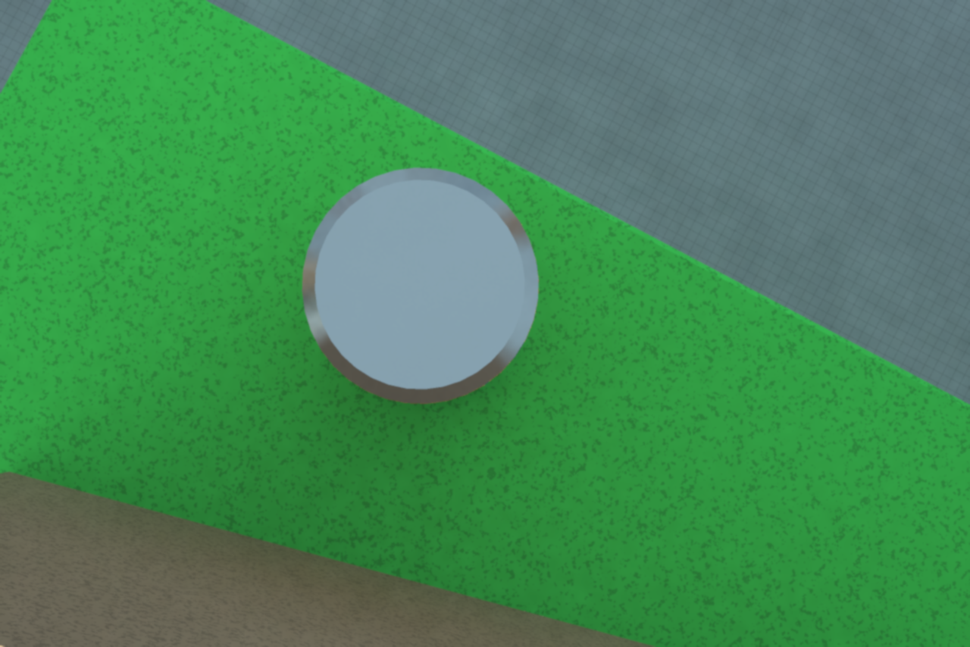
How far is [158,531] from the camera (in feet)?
1.477

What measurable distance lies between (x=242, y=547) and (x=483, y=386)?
4.06 inches

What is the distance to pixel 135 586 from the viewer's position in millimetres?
357

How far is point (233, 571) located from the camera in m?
0.415

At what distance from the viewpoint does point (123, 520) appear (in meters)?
0.452

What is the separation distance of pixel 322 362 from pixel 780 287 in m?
0.725

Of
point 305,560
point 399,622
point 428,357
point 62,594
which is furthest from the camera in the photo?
point 305,560

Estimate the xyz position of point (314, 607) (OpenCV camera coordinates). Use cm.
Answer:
(-5.0, 8.3, 39.4)

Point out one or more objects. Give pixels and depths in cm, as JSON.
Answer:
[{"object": "can", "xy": [420, 285], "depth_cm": 37.2}]

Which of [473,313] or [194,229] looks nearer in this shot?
[473,313]

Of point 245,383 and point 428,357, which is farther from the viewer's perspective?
point 245,383

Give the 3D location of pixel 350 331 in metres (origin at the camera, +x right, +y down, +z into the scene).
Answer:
(-0.037, 0.002, 0.372)

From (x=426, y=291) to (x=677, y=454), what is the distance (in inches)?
6.25

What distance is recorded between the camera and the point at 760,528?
492 mm

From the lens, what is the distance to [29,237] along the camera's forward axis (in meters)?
0.494

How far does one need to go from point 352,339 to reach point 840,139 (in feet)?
2.845

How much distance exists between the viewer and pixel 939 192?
1.151m

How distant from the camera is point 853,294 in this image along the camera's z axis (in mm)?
1147
